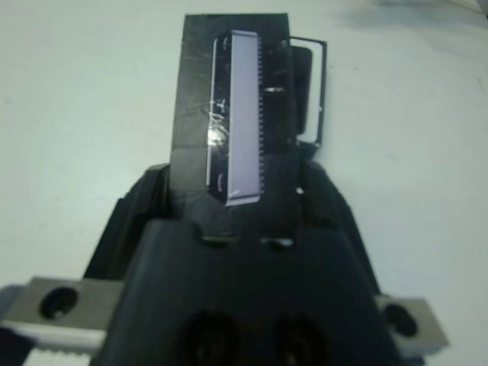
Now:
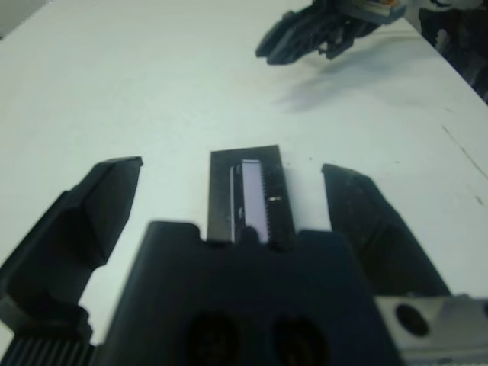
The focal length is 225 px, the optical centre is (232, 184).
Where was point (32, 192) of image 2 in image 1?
[74, 34]
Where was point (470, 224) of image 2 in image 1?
[479, 154]
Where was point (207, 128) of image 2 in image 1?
hidden
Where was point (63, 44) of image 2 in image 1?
out of view
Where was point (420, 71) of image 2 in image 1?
[472, 35]
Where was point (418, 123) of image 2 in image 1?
[459, 71]
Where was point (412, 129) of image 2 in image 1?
[451, 73]
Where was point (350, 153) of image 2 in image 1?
[390, 75]
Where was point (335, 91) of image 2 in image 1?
[391, 25]
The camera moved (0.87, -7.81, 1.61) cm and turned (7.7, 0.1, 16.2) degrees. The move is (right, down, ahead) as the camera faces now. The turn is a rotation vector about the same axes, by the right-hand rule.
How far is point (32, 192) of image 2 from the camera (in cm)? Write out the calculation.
In image 1: (74, 34)
Lens distortion: small
Without the rotation = (74, 34) rotated by (-7.7, -0.1, -16.2) degrees = (54, 119)
Parallax in y = 119 − 192 = -73 px
Pixels from centre = 119 − 184 = -65 px
Depth = (focal length × move down − pixels from centre × move ahead) ÷ parallax = (225 × (-7.81) − (-65) × 1.61) ÷ (-73) = (-1757.25 − (-104.65)) ÷ (-73) = -1652.6 ÷ (-73) = 22.6 cm
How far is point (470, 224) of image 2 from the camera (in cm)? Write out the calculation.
In image 1: (479, 154)
Lens distortion: too large to triangulate
Depth ≈ 14.8 cm
